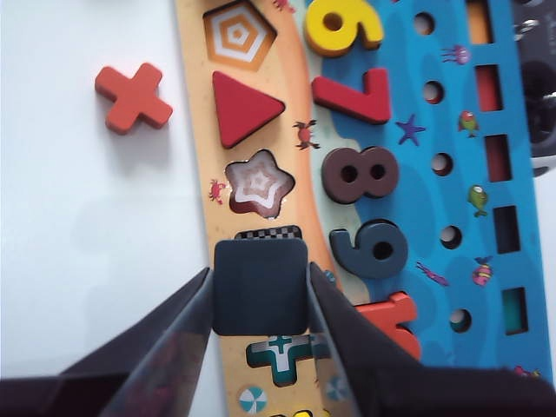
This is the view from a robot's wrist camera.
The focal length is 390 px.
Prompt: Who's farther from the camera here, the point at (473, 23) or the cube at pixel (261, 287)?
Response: the point at (473, 23)

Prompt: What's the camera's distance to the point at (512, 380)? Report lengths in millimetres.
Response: 44 mm

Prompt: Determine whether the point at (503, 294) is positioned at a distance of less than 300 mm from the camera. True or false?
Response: true

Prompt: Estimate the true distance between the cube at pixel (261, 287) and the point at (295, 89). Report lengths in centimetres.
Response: 11.9 cm

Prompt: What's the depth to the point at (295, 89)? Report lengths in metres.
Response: 0.196 m

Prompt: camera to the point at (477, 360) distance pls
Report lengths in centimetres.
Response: 20.9 cm

